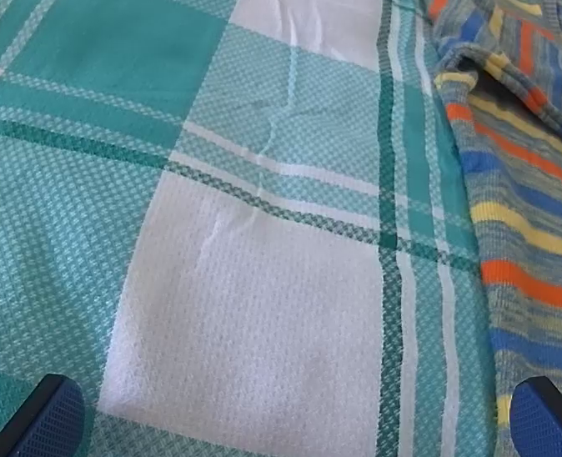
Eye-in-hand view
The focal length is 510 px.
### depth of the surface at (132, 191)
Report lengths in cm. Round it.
15cm, roughly.

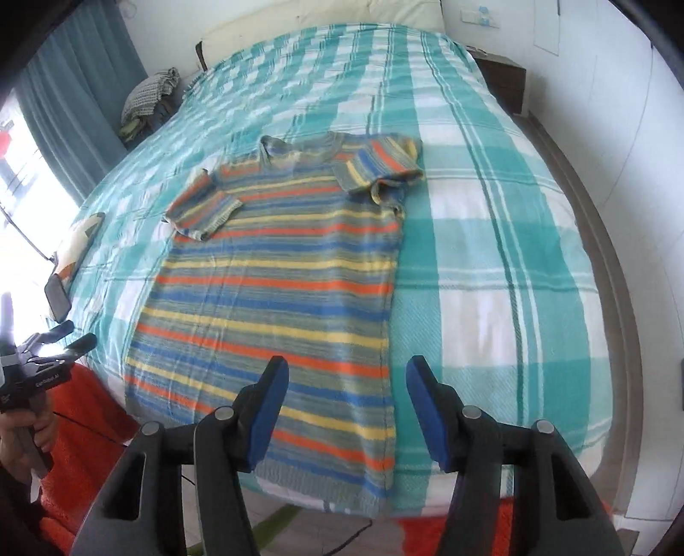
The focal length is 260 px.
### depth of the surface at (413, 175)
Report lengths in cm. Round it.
33cm, roughly.

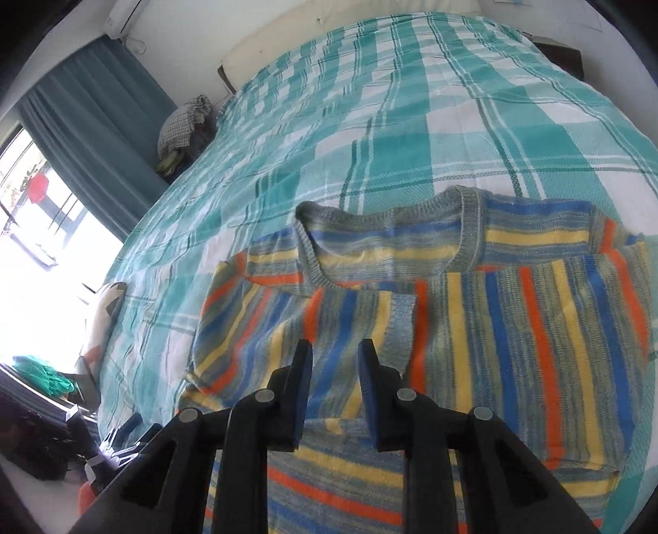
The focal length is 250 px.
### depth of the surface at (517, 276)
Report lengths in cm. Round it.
13cm, roughly.

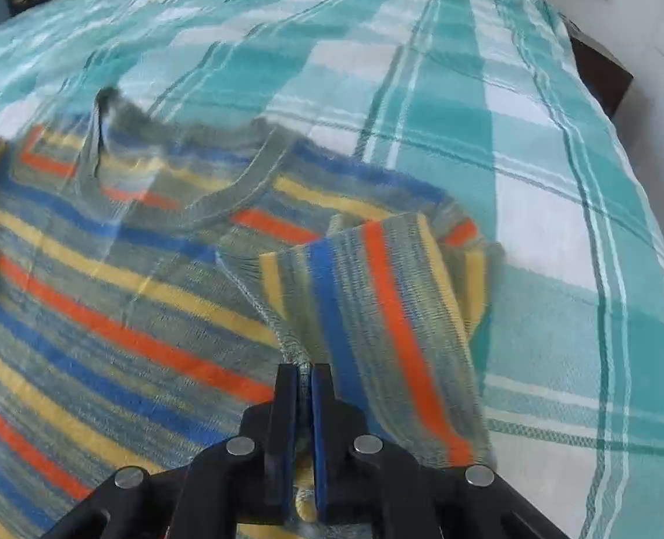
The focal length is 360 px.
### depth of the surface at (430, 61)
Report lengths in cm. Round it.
32cm, roughly.

